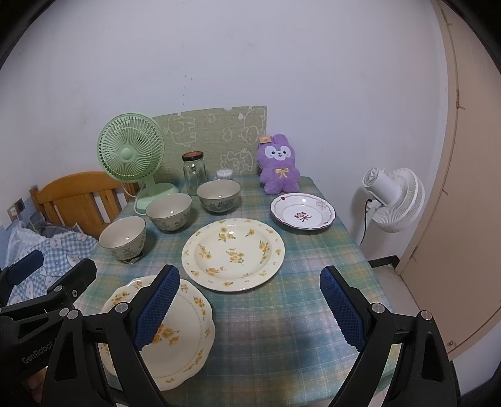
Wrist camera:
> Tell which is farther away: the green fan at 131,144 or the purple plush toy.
purple plush toy
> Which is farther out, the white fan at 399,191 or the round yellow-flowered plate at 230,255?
white fan
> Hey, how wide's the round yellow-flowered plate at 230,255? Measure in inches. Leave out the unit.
8.0
